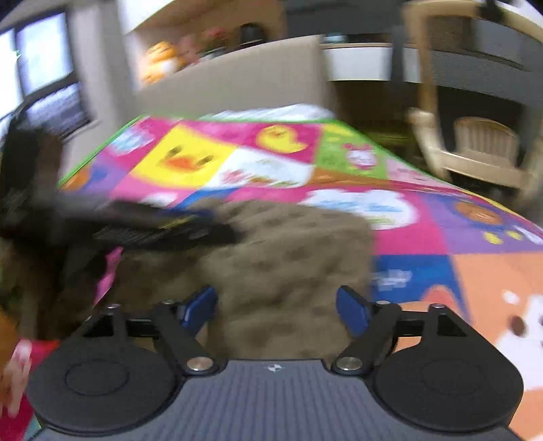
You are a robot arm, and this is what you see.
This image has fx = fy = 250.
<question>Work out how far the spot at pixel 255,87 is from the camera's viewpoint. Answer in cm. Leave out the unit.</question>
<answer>106.1</answer>
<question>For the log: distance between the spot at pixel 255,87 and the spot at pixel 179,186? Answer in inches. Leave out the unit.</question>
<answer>33.2</answer>
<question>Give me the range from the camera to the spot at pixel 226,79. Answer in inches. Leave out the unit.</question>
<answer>43.7</answer>
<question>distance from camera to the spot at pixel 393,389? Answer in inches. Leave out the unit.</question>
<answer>1.7</answer>
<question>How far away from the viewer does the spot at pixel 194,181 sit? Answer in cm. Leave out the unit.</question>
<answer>48.7</answer>
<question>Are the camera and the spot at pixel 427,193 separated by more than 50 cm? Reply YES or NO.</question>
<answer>NO</answer>
